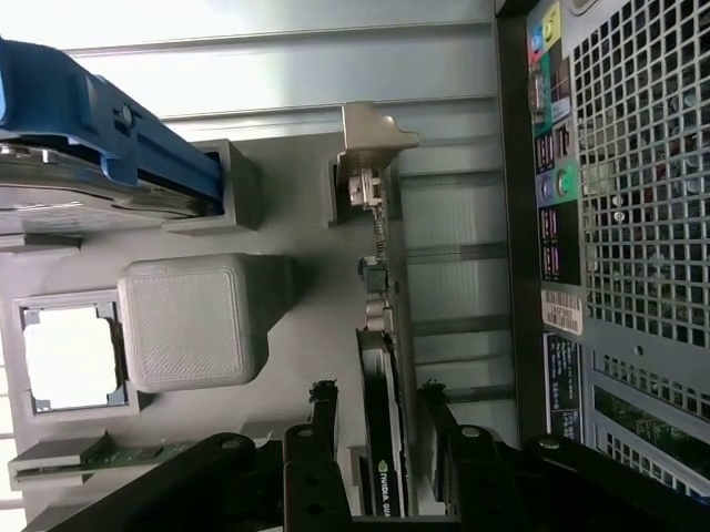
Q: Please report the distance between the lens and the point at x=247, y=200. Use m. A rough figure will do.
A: 0.21
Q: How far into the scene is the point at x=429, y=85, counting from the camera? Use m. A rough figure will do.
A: 0.23
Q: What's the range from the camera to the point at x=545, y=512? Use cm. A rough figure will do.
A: 9
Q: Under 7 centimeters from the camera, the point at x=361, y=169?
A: Nope.
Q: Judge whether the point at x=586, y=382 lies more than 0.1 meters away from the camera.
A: Yep.
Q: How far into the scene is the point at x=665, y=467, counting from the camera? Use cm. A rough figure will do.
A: 16
